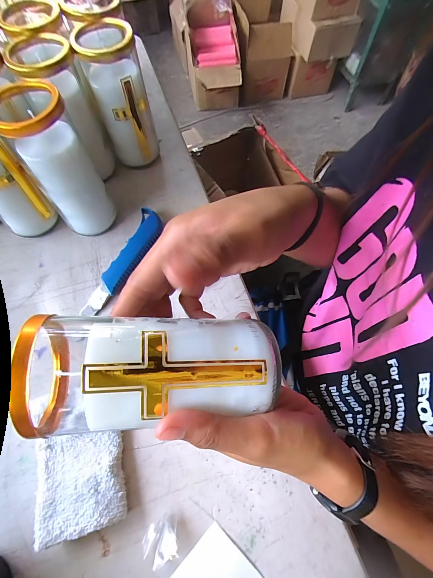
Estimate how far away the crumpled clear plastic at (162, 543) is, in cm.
22.7
